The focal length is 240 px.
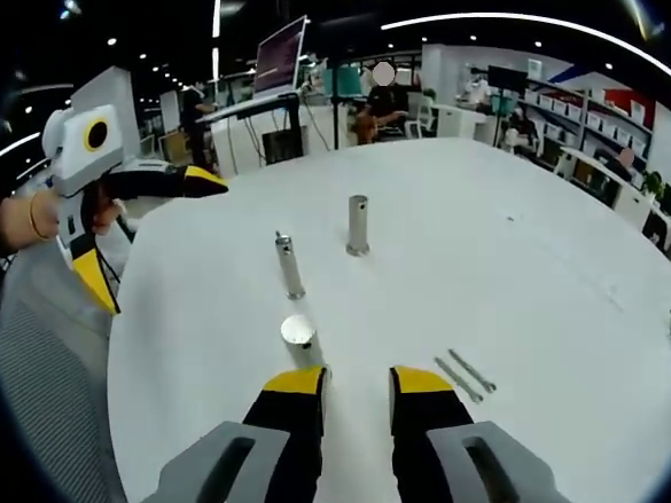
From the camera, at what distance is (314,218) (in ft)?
1.114

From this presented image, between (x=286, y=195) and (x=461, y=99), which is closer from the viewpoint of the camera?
(x=286, y=195)

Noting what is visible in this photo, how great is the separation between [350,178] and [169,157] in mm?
4852

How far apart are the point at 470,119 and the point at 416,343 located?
371.5 centimetres

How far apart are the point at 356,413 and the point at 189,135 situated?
3731mm

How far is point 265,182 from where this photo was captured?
1.535 ft

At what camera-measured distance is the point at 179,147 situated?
3.557m

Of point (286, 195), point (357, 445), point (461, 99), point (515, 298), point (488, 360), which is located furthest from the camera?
point (461, 99)

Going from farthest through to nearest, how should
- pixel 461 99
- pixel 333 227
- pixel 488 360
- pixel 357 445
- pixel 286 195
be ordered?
pixel 461 99, pixel 286 195, pixel 333 227, pixel 488 360, pixel 357 445

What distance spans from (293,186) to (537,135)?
16.162 ft

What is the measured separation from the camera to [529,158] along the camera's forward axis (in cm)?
304.0

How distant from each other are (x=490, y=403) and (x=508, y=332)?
0.074 meters

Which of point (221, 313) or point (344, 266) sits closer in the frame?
point (221, 313)

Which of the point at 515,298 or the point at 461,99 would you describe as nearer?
the point at 515,298

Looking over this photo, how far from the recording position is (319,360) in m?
0.135

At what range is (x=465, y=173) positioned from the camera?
1.585ft

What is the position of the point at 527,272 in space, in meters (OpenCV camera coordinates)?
(0.230, 0.023, 0.226)

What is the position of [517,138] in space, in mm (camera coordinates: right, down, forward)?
(3036, -1967, 2912)

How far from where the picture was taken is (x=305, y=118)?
6.035 feet

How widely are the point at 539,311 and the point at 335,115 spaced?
1.854 m

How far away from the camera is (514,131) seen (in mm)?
2861

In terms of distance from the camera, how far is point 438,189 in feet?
1.334

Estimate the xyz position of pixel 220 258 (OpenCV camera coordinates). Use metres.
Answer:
(-0.143, 0.008, 0.281)
